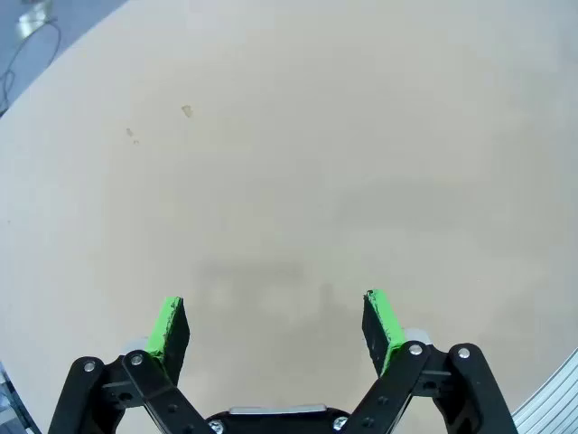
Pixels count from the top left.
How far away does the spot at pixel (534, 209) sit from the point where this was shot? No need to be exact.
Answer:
240mm
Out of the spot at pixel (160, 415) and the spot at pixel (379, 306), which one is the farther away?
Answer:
The spot at pixel (379, 306)
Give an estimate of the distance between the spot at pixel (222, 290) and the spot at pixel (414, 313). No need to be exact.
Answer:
155mm
